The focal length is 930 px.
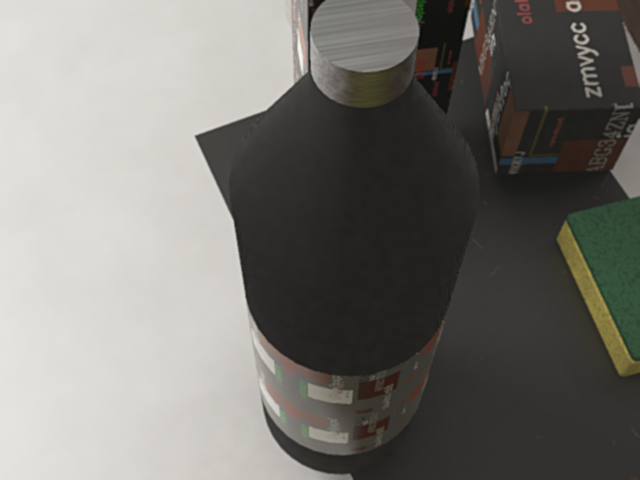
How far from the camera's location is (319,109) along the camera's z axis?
272 mm

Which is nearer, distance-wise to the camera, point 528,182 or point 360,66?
point 360,66

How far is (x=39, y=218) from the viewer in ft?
1.92

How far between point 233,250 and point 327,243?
0.29m

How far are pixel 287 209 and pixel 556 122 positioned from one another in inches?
12.02

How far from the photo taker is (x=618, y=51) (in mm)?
563

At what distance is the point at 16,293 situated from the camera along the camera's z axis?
560 mm

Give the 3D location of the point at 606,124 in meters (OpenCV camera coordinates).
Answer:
(0.173, -0.070, 0.557)

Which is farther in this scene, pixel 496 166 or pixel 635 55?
pixel 635 55

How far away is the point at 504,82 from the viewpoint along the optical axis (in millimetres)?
566

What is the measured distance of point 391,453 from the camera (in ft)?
1.67

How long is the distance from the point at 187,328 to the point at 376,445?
14.3cm

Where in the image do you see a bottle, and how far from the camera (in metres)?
(350, 238), 0.292 metres

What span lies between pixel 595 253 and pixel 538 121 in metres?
0.09

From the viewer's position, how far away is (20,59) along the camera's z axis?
2.121ft

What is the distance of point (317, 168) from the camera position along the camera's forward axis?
0.924ft

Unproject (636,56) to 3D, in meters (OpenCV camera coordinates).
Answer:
(0.222, -0.129, 0.650)

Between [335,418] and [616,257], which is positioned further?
[616,257]
